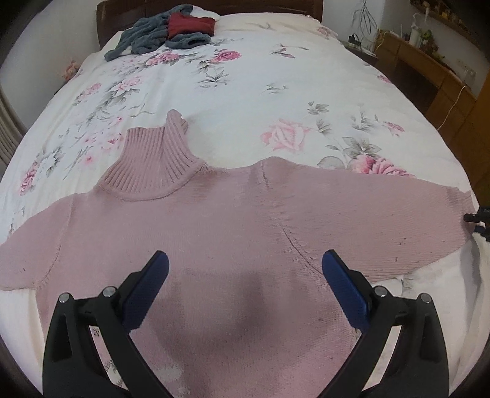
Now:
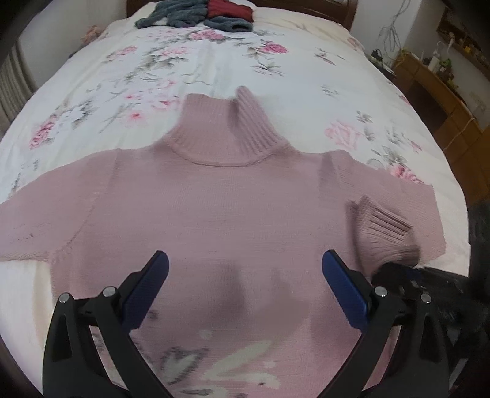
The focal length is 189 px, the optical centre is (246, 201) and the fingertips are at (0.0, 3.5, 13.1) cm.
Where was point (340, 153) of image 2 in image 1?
[269, 161]
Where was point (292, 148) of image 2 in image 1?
[209, 169]
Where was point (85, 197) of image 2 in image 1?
[54, 237]
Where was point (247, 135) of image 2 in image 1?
[167, 164]
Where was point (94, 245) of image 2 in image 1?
[62, 276]
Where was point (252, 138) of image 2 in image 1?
[170, 166]
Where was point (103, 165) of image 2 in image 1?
[65, 209]
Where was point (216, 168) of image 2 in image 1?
[142, 203]
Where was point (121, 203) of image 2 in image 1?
[76, 241]
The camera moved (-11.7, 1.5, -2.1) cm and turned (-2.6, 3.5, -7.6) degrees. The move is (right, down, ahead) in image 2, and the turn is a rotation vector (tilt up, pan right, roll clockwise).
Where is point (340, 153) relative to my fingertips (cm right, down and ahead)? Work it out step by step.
In image 1: (269, 161)
Lens distortion: too large to triangulate
Estimated depth ~ 24.8 cm
Right of the camera ~ 14.0 cm
Down from the camera ~ -7.1 cm
From the fingertips = (right, down, depth) - fingertips = (14.0, -7.1, 24.8) - (0.0, 3.5, 13.1) = (14.0, -10.6, 11.7) cm
Would closing now pinch that exact spot? no
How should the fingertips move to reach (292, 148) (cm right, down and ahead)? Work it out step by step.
In image 1: (209, 169)
Lens distortion: small
With the camera's turn undone = (209, 169) rotated by (2.6, -3.5, 7.6) degrees = (202, 154)
Shift in x = 202 - 292 = -90 px
Pixels from centre = 202 - 246 = -44 px
Depth = (focal length * move right - pixels from centre * move ahead) / shift = (189 * (-11.7) - (-44) * (-2.1)) / (-90) = (-2211.3 - 92.4) / (-90) = -2303.7 / (-90) = 25.6 cm
Right of the camera ~ 6.6 cm
Down from the camera ~ -7.5 cm
From the fingertips = (right, down, depth) - fingertips = (6.6, -7.5, 25.6) - (0.0, 3.5, 13.1) = (6.6, -11.0, 12.5) cm
Would closing now pinch that exact spot? no
